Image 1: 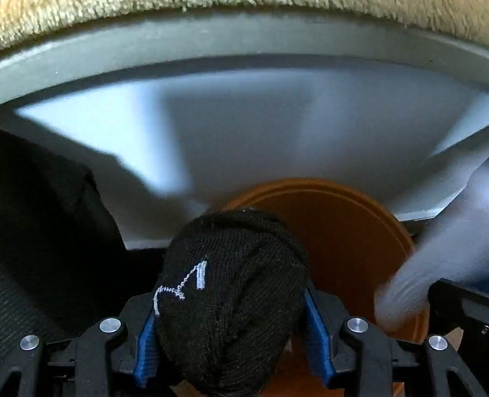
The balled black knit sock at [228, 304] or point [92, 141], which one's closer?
the balled black knit sock at [228, 304]
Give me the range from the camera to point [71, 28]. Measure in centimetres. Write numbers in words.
seven centimetres
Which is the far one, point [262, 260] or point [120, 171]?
point [120, 171]
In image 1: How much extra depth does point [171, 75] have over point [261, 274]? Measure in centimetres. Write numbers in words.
five centimetres
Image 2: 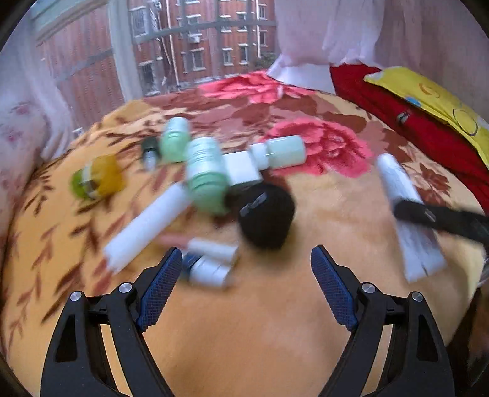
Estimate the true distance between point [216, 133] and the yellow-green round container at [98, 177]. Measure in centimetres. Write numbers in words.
twenty-one centimetres
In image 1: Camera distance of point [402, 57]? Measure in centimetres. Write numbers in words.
ten centimetres
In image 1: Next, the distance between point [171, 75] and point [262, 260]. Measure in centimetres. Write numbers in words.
ten centimetres
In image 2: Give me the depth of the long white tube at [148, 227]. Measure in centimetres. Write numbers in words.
seventeen centimetres
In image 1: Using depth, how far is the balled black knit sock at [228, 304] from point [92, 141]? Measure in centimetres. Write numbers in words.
fifteen centimetres
